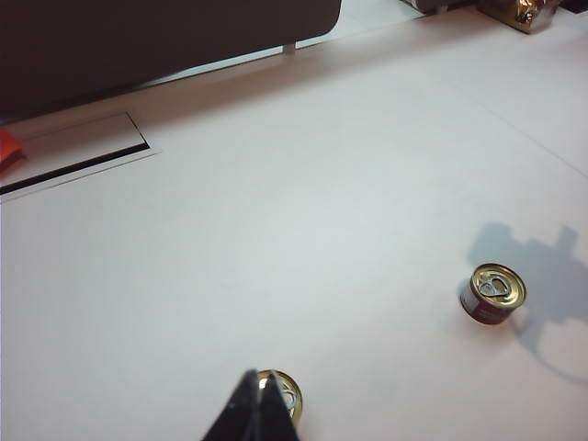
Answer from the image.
I'd like to know the width of the can near (494, 291). (Unit: inches) Answer: 2.6 inches.
